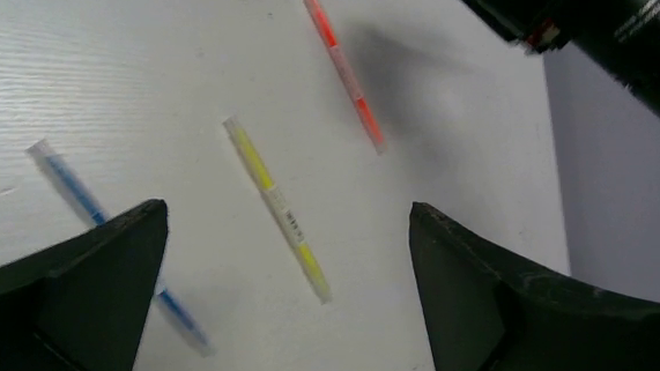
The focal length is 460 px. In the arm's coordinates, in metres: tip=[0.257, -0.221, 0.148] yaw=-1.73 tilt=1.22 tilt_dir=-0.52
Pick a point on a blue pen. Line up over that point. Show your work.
Blue pen: pixel (60, 173)
Spot straight below the gripper: (121, 224)
Error right in the image ≈ -0.032 m
Error up in the image ≈ 0.024 m
Image right, in the arm's axes = (cos(yaw), sin(yaw)) = (cos(-1.73), sin(-1.73)) = (-0.159, -0.987)
Image up, in the arm's axes = (-sin(yaw), cos(yaw)) = (0.987, -0.159)
Move = error right × image right + error up × image up = -0.032 × (-0.159, -0.987) + 0.024 × (0.987, -0.159) = (0.029, 0.028) m
Target = tip + move = (0.257, -0.221) + (0.029, 0.028) = (0.286, -0.193) m
Length of the move = √(0.029² + 0.028²) = 0.040 m
Lined up before the move (within 0.02 m)? 0.040 ≥ 0.02, so no
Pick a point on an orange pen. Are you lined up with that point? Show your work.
Orange pen: pixel (314, 8)
Spot straight below the gripper: (121, 224)
Error right in the image ≈ 0.136 m
Error up in the image ≈ 0.173 m
Image right, in the arm's axes = (cos(yaw), sin(yaw)) = (cos(-1.73), sin(-1.73)) = (-0.159, -0.987)
Image up, in the arm's axes = (-sin(yaw), cos(yaw)) = (0.987, -0.159)
Move = error right × image right + error up × image up = 0.136 × (-0.159, -0.987) + 0.173 × (0.987, -0.159) = (0.149, -0.162) m
Target = tip + move = (0.257, -0.221) + (0.149, -0.162) = (0.406, -0.383) m
Length of the move = √(0.149² + (-0.162)²) = 0.220 m
Lined up (within 0.02 m)? 0.220 ≥ 0.02, so no
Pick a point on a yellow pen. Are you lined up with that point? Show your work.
Yellow pen: pixel (273, 197)
Spot straight below the gripper: (121, 224)
Error right in the image ≈ 0.100 m
Error up in the image ≈ 0.021 m
Image right, in the arm's axes = (cos(yaw), sin(yaw)) = (cos(-1.73), sin(-1.73)) = (-0.159, -0.987)
Image up, in the arm's axes = (-sin(yaw), cos(yaw)) = (0.987, -0.159)
Move = error right × image right + error up × image up = 0.100 × (-0.159, -0.987) + 0.021 × (0.987, -0.159) = (0.005, -0.102) m
Target = tip + move = (0.257, -0.221) + (0.005, -0.102) = (0.262, -0.323) m
Length of the move = √(0.005² + (-0.102)²) = 0.102 m
Lined up (within 0.02 m)? 0.102 ≥ 0.02, so no
